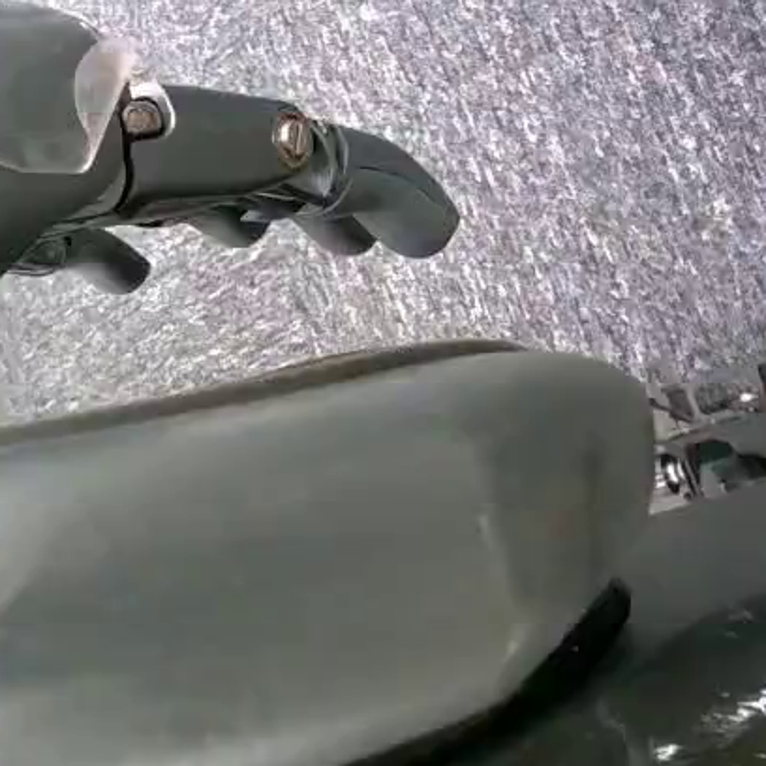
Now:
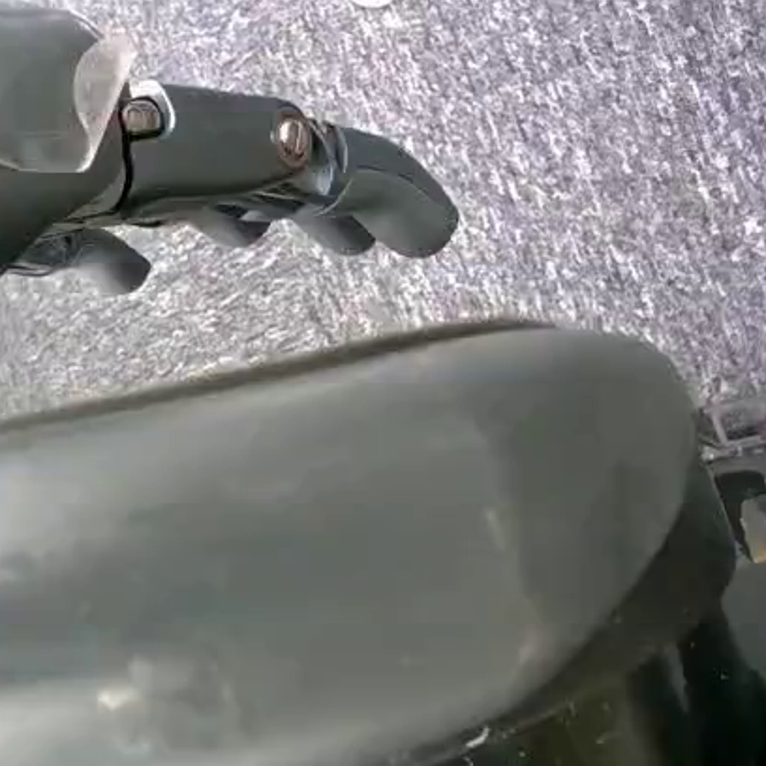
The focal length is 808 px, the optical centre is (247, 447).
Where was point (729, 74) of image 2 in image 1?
[694, 56]
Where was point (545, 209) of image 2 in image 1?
[521, 194]
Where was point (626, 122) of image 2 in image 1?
[597, 107]
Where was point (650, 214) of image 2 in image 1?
[622, 196]
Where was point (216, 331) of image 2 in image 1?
[206, 324]
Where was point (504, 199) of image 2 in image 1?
[481, 186]
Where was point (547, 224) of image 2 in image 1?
[524, 209]
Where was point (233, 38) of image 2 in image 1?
[215, 34]
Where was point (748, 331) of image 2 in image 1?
[719, 307]
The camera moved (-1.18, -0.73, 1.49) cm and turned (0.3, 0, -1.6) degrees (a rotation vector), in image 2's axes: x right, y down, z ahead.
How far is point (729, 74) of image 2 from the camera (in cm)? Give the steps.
Match in image 1: (694, 56)
Lens distortion: too large to triangulate
Depth ~ 62.0 cm
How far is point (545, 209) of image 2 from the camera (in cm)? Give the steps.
Match in image 1: (521, 194)
Lens distortion: small
Corrected for the turn = (521, 194) rotated by (-0.3, 0, 1.6) degrees = (527, 206)
Parallax in x = 527 - 545 = -18 px
Pixels from centre = 527 - 247 = 280 px
Depth = (focal length * move right - pixels from centre * move ahead) / parallax = (808 * (-1.18) - 280 * 1.49) / (-18) = (-953.44 - 417.2) / (-18) = -1370.64 / (-18) = 76.1 cm
